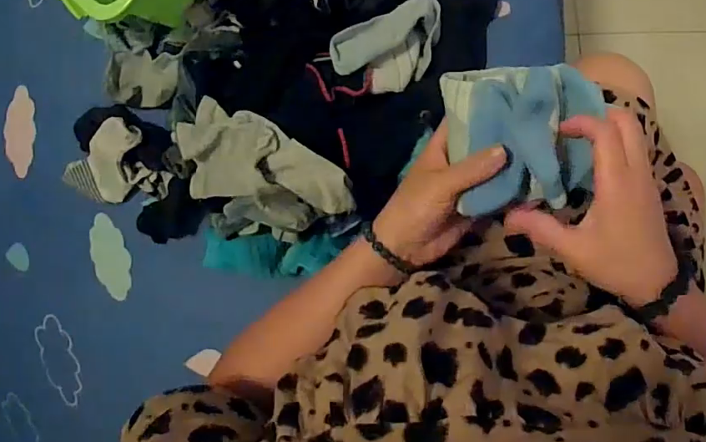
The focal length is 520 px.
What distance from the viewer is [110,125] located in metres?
0.591

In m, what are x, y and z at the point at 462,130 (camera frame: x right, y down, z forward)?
(0.081, -0.067, 0.370)

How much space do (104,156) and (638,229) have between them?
615mm

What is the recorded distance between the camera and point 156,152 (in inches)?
23.85

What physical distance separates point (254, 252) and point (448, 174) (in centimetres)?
30.5

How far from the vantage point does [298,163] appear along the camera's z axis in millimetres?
498

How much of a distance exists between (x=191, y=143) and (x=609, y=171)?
1.322 feet

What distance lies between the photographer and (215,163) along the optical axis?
0.541 metres

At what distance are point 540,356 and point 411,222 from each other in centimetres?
13.6

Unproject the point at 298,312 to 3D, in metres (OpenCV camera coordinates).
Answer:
(-0.049, 0.076, 0.428)

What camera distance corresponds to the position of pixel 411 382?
26.9 cm

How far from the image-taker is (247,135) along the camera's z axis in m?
0.521

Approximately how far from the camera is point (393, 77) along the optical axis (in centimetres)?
50.3

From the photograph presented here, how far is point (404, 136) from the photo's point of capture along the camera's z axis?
1.742ft

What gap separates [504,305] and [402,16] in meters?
0.306

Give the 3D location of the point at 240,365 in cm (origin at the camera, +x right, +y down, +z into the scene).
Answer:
(-10.1, 12.1, 42.2)

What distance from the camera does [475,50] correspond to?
545 millimetres
